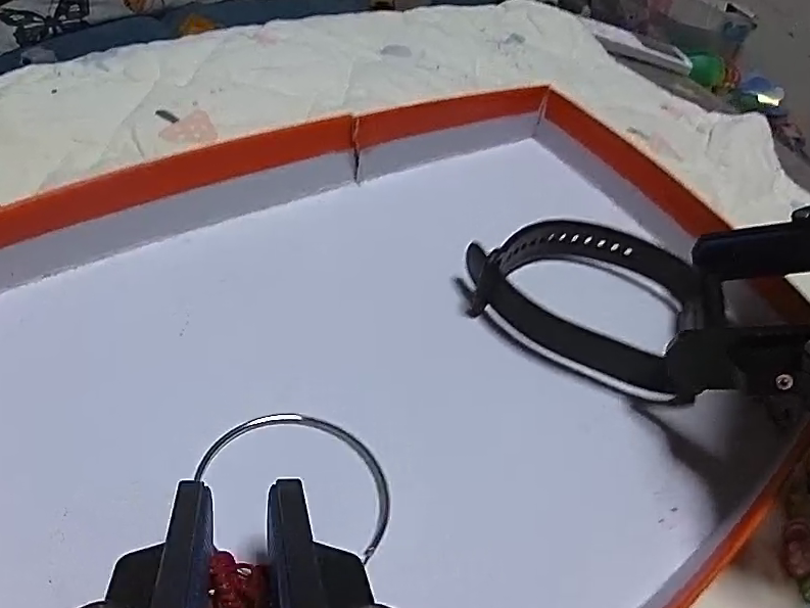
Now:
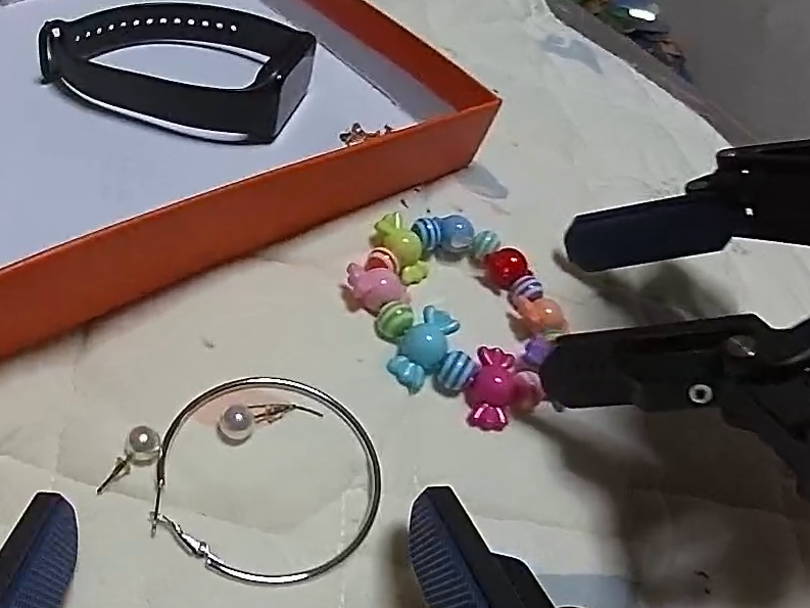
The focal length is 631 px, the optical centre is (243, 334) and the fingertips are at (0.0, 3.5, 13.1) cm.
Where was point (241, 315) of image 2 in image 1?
[724, 602]
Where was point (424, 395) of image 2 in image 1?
out of view
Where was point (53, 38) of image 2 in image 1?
[486, 264]
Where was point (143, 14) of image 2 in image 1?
[549, 232]
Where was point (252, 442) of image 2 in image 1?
out of view
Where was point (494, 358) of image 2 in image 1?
out of view
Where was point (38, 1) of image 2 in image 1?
[392, 180]
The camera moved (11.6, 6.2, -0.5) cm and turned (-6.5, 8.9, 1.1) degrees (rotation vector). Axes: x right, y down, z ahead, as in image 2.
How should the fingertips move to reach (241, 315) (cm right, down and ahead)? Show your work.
Match in image 1: (724, 602)
Lens distortion: too large to triangulate
Depth ≈ 15.8 cm
Right of the camera = (x - centre x) * depth / focal length = (241 - 243) * 15.8 / 631 = -0.1 cm
Down from the camera = (y - centre y) * depth / focal length = (315 - 334) * 15.8 / 631 = -0.5 cm
Offset = (right, down, depth) - fingertips = (-0.1, -0.5, 15.8) - (0.0, 3.5, 13.1) = (-0.1, -4.0, 2.7) cm
If I closed now, would that point be between the fingertips? no
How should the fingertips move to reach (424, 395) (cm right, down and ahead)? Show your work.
Match in image 1: out of view, so can't triangulate
Depth ≈ 14.8 cm
Right of the camera ≈ 4.4 cm
Down from the camera ≈ 1.5 cm
Offset = (right, down, depth) - fingertips = (4.4, 1.5, 14.8) - (0.0, 3.5, 13.1) = (4.4, -2.0, 1.7) cm
If I closed now, would that point be between the fingertips? no
